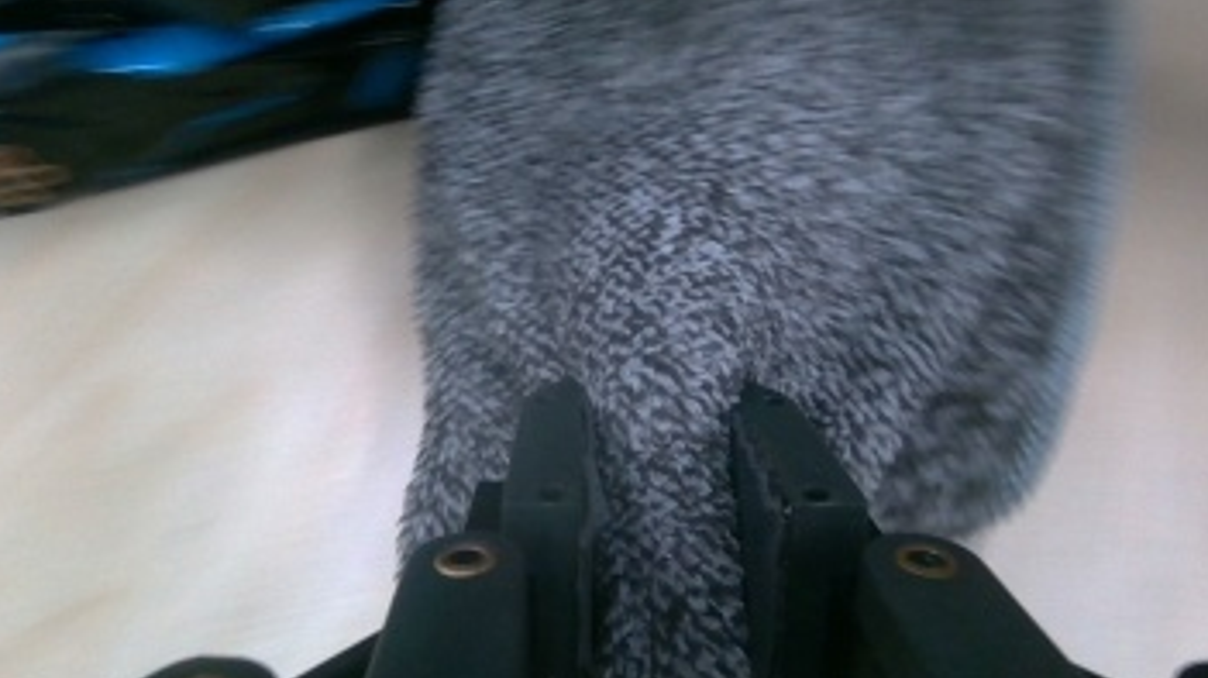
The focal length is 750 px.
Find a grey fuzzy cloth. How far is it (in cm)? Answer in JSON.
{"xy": [748, 239], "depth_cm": 11.2}
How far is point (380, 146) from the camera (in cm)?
15.1
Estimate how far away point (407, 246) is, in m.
0.139
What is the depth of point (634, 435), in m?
0.095
